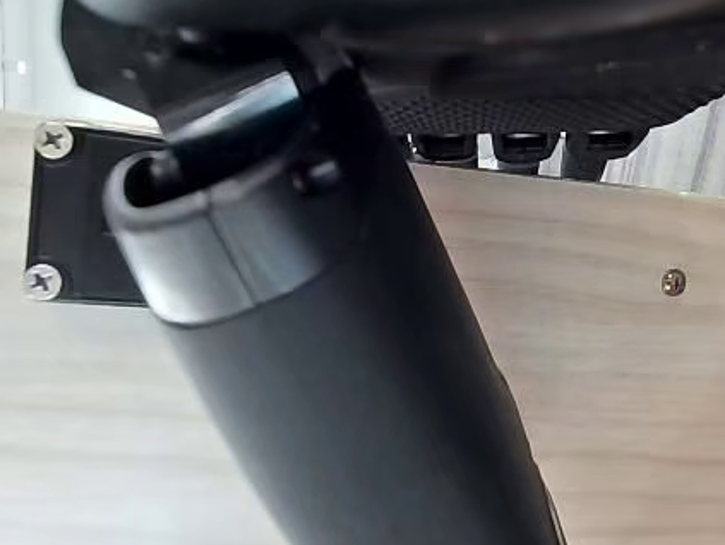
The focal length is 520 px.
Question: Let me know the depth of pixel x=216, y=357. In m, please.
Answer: 0.055 metres

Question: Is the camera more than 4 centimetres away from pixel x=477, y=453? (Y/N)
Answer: Y

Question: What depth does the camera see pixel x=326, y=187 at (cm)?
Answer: 5.0 centimetres

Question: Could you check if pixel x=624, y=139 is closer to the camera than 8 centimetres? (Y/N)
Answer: N

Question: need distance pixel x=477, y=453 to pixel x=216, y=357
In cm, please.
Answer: 3.1 centimetres

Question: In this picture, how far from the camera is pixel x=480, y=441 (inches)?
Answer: 2.4 inches

